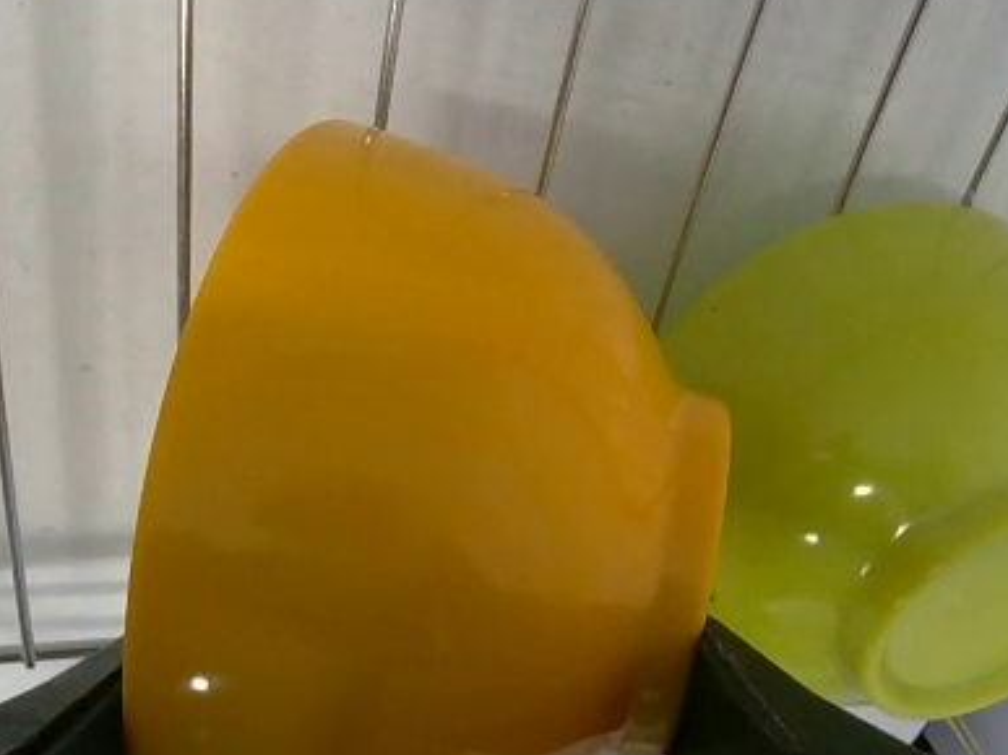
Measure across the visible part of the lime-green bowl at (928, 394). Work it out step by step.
Real span ≈ 9.8 cm
Edges: (870, 212), (960, 712)
Span in the image = √((960 − 870)² + (712 − 212)²) = 508 px
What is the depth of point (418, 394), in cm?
10.6
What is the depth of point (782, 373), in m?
0.18
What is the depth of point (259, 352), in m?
0.10
